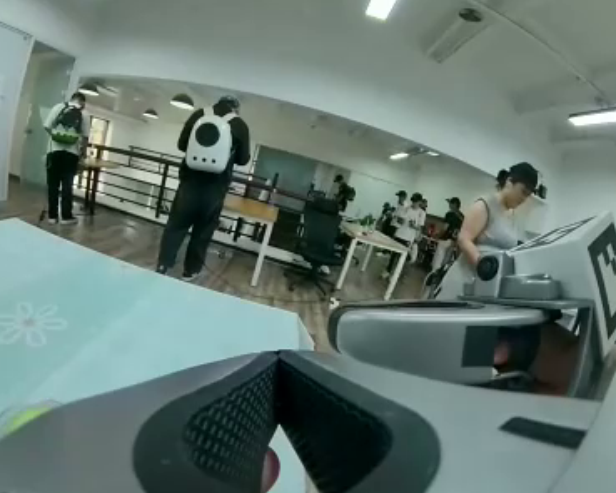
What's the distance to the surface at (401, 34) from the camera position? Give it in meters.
~2.629 meters.
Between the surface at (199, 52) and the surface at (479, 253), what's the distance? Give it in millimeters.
~3628 millimeters.
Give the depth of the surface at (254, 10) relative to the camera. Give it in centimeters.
~236.2 centimeters.
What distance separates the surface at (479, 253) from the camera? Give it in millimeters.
~1439 millimeters.
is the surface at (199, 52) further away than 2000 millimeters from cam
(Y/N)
Y.
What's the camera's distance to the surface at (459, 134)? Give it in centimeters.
~320.8 centimeters.
